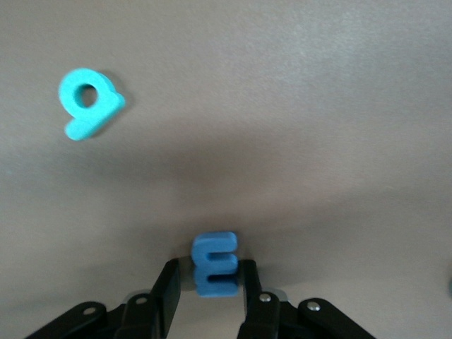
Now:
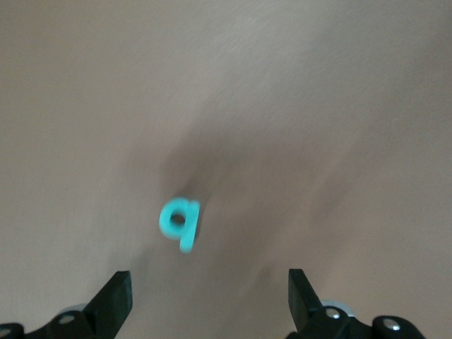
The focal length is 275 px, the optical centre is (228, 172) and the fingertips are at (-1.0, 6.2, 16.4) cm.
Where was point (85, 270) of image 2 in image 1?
out of view
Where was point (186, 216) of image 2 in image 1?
[98, 101]
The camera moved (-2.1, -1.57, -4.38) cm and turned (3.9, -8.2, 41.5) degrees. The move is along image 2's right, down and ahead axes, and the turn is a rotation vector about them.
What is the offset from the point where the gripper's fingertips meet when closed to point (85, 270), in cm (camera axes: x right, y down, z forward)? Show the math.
Same point in image 1: out of view, so can't triangulate
Depth ≈ 19.0 cm
Right of the camera = (x - centre x) · depth / focal length = (85 - 228) · 19.0 / 275 = -9.9 cm
Down from the camera = (y - centre y) · depth / focal length = (270 - 172) · 19.0 / 275 = 6.8 cm
From the fingertips = (right, down, depth) - fingertips = (-9.9, 6.8, 19.0) - (-1.0, 6.2, 16.4) = (-8.9, 0.6, 2.6) cm
Between the fingers? no
